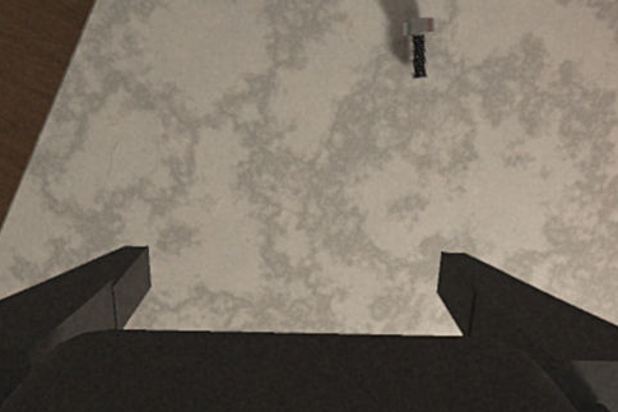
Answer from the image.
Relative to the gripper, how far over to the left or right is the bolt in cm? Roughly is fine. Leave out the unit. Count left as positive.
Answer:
-6
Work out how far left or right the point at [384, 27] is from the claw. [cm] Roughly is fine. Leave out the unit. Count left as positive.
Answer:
-4
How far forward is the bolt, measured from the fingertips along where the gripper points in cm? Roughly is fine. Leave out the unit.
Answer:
7
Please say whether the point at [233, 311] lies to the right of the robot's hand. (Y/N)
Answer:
N
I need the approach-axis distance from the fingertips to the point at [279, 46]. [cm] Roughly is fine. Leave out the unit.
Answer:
7
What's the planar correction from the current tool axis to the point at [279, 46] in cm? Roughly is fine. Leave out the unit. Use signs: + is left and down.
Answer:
[1, -8]
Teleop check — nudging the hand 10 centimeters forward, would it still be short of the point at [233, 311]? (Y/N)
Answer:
N
